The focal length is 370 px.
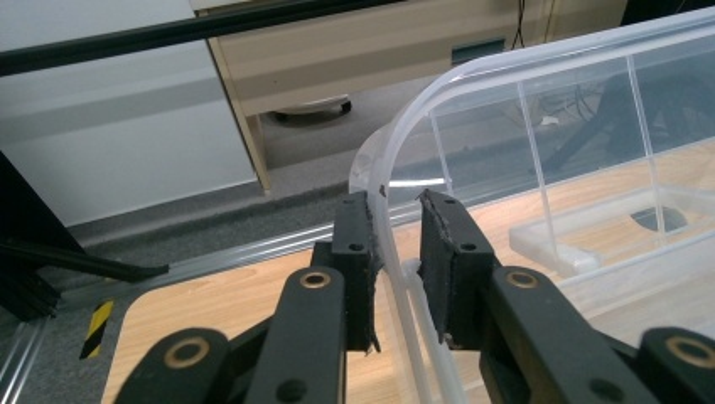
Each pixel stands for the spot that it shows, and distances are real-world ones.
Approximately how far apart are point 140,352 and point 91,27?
105.1 cm

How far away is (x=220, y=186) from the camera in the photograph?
54.03 inches

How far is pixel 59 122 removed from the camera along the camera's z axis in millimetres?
1098

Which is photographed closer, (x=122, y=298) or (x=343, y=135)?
(x=122, y=298)

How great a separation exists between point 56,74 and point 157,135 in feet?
0.972

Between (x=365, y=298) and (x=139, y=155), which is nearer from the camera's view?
(x=365, y=298)

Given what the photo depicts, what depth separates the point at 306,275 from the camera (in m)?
0.073

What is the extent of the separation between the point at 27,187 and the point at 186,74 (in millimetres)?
527

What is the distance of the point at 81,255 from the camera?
1080 mm

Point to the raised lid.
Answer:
(540, 108)

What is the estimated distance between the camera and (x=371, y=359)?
29.8 centimetres

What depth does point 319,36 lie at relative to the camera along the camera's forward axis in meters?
1.192

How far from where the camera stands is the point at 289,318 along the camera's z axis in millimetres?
61

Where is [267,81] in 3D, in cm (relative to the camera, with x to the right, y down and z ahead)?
(-30.1, -40.0, 122.7)

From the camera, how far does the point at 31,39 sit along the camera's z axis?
3.208 feet

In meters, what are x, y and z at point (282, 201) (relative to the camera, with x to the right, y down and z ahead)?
(-0.288, 0.003, 1.420)

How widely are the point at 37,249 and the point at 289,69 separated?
2.985ft

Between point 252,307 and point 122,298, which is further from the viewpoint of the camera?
point 122,298
